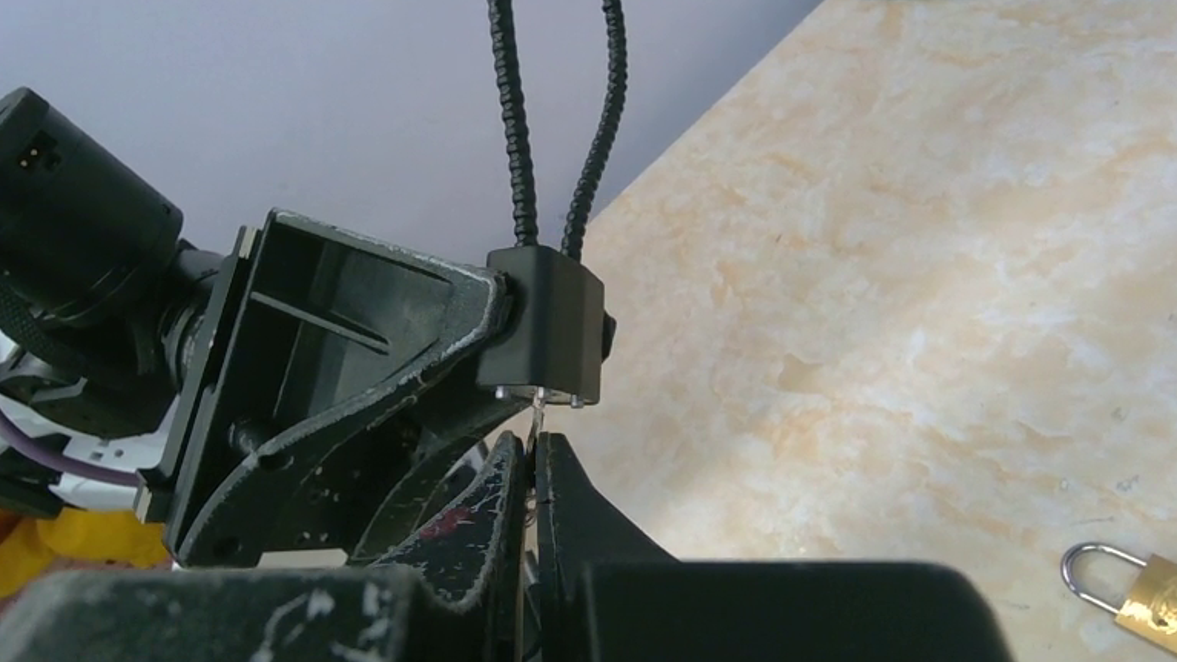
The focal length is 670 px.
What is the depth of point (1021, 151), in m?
0.455
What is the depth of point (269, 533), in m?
0.188
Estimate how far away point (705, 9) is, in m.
0.693
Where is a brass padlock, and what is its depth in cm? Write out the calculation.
Position in the image: (1159, 613)
Endpoints: (1124, 629), (1160, 557)
Size in pixels = √((1160 - 1124)² + (629 - 557)²) = 80 px
True size ≈ 3.6 cm
Depth = focal length × true size / size in pixels = 670 × 3.6 / 80 = 30.1 cm
